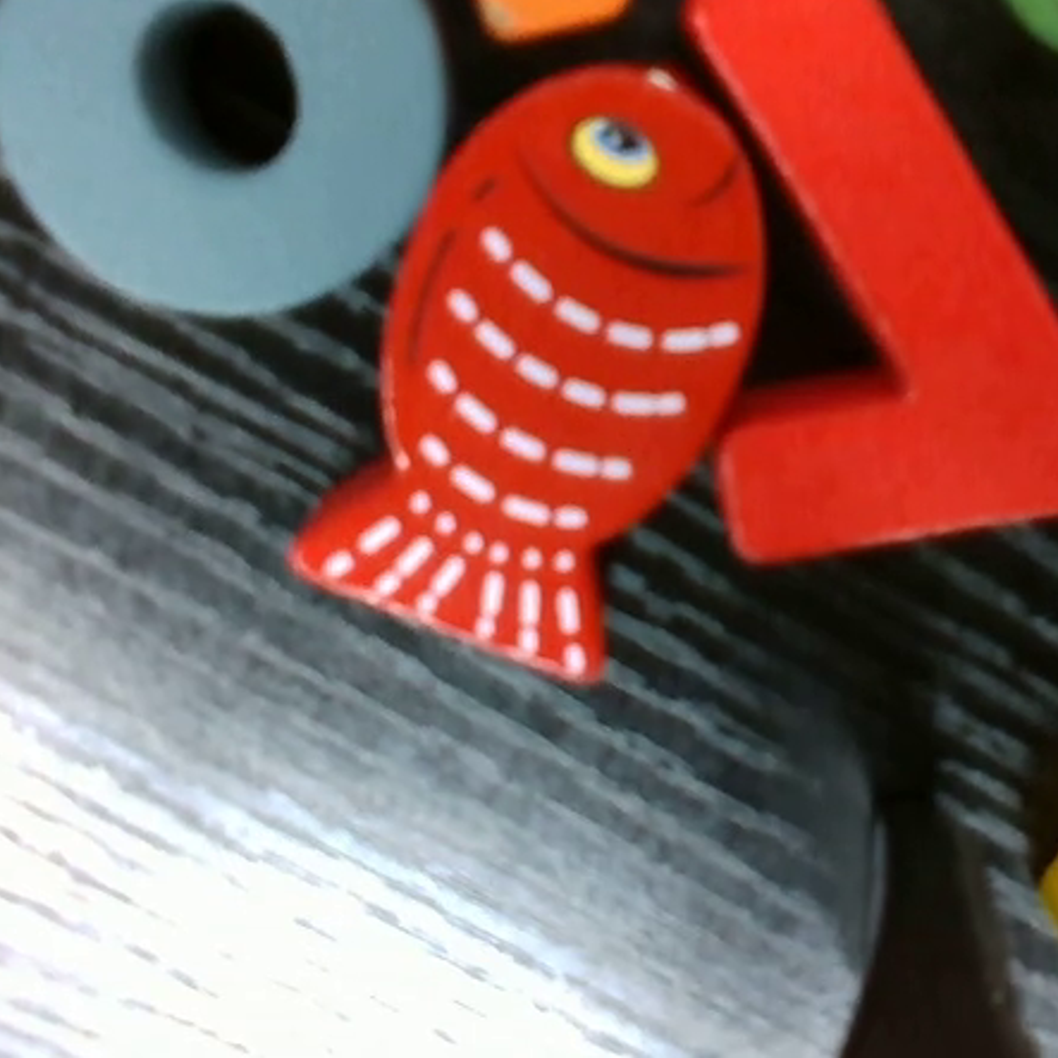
Does a 0.01 metres opening suffice to grasp the red fish at pixel x=550, y=368 across its width? (yes/no) no
How long is the red fish at pixel x=550, y=368, measured along its longest visible side (m)? A rough figure will do. Number only. 0.04
